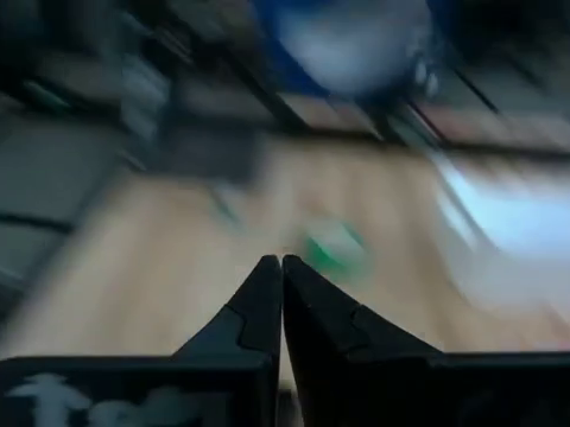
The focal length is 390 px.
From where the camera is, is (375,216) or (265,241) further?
(375,216)

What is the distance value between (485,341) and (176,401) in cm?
39.2

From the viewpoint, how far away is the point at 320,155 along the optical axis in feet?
2.102

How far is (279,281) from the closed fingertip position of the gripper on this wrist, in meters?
0.019

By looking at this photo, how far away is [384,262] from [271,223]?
0.457ft

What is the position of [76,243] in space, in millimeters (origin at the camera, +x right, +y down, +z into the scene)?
(-235, 34, 418)

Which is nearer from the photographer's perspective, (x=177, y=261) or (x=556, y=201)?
(x=177, y=261)

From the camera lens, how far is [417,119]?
70.7cm

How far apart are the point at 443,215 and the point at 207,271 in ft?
1.050

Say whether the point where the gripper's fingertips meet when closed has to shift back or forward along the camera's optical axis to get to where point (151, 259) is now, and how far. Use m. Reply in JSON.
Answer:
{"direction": "forward", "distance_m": 0.300}

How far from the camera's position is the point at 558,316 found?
398mm

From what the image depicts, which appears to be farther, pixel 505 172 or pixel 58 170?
pixel 505 172

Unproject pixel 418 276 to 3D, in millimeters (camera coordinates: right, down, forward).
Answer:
(141, 68, 426)

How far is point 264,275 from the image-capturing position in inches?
3.73

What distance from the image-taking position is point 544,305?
0.406m

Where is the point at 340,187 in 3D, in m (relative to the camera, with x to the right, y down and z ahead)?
(0.077, -0.036, 0.560)

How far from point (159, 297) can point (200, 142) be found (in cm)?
31.4

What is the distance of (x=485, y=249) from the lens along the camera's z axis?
1.526ft

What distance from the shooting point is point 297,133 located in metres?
0.677

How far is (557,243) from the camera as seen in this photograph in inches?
19.23

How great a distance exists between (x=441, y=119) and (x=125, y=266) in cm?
60.4

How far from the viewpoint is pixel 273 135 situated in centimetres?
67.0

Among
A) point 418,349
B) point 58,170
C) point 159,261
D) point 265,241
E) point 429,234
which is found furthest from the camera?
point 58,170

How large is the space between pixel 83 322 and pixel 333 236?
282 mm

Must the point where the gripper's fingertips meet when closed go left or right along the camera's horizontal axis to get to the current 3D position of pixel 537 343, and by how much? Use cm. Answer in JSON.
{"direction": "right", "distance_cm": 22.6}

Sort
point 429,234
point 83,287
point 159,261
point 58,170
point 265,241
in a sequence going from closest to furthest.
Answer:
point 83,287 → point 159,261 → point 265,241 → point 429,234 → point 58,170

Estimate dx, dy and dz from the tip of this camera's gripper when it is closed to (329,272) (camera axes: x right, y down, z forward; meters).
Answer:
(0.045, 0.045, 0.309)
